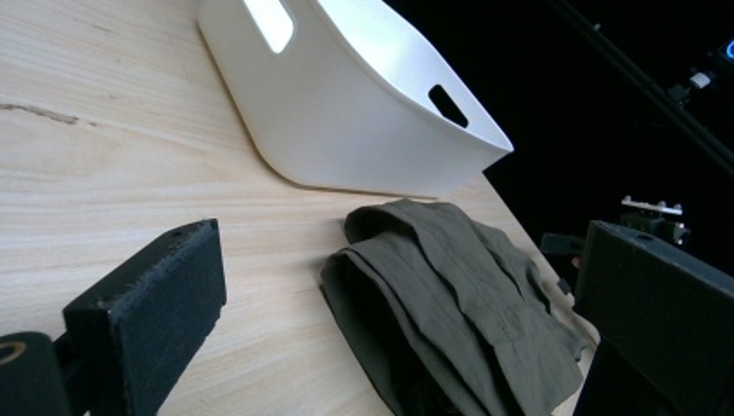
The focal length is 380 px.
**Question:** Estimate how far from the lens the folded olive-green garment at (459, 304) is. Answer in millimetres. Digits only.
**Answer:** 196

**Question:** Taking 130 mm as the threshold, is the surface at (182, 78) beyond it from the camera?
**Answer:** yes

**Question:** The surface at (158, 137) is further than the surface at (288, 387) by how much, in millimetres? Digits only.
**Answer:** 39

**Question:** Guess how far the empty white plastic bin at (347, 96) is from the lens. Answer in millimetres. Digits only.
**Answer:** 201

